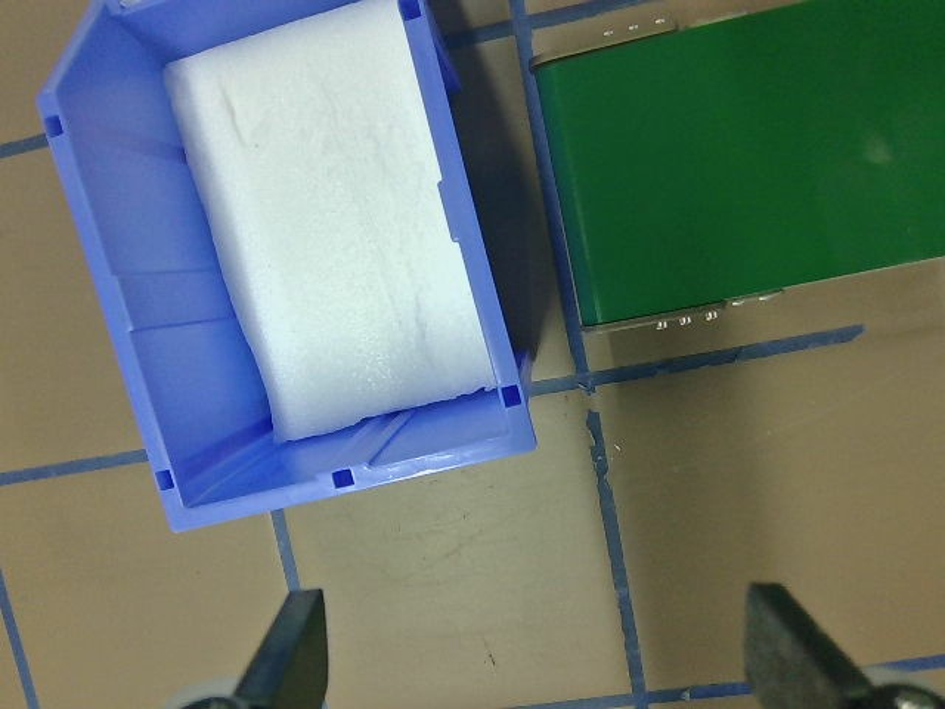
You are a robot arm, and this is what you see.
TCP lateral offset to the white foam sheet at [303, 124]: Left by 0.125m.
the white foam sheet vertical misalignment, end effector frame: Up by 0.173m.
the white foam sheet distance along gripper axis: 0.296m.
